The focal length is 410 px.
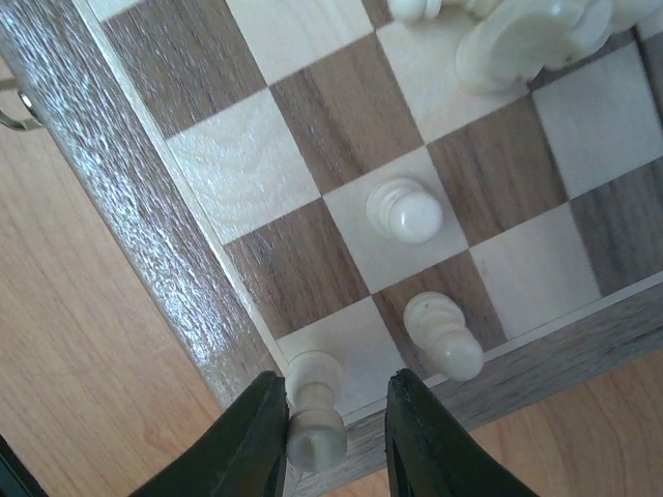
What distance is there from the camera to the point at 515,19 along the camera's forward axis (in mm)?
72

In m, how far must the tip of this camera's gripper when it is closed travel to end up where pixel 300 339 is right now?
0.024

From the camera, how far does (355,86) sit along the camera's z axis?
102 mm

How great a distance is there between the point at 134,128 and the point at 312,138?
4.5 centimetres

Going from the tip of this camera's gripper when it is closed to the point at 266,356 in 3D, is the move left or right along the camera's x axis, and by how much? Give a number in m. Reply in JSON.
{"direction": "left", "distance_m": 0.020}

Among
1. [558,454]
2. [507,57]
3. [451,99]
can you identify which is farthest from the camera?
[558,454]

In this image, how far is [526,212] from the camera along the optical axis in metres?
0.109

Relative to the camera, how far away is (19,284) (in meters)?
0.135

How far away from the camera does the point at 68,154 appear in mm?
104

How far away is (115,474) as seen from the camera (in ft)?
0.498

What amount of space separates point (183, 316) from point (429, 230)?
0.238 feet

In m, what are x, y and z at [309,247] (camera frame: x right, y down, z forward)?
(-0.006, 0.000, 0.110)

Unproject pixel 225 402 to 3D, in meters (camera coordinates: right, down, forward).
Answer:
(-0.032, 0.046, 0.120)

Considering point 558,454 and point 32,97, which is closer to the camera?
point 32,97

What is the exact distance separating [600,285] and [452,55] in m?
0.076

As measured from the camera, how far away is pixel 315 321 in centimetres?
11.4

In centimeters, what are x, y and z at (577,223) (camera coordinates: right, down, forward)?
(6.7, -0.7, 11.0)

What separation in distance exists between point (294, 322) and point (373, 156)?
0.050 m

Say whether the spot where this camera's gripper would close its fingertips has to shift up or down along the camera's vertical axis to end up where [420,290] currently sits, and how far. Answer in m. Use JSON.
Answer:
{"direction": "up", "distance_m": 0.022}

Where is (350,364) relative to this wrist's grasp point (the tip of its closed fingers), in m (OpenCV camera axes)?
(0.004, 0.000, 0.022)

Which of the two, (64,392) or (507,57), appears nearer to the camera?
(507,57)

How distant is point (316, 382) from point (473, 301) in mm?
49

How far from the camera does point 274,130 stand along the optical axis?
4.07 inches

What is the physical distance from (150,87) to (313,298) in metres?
0.069

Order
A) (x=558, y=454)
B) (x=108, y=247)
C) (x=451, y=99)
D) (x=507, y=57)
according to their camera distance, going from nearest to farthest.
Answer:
(x=507, y=57), (x=451, y=99), (x=108, y=247), (x=558, y=454)

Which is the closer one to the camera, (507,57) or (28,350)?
(507,57)

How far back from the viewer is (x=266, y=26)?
0.098m
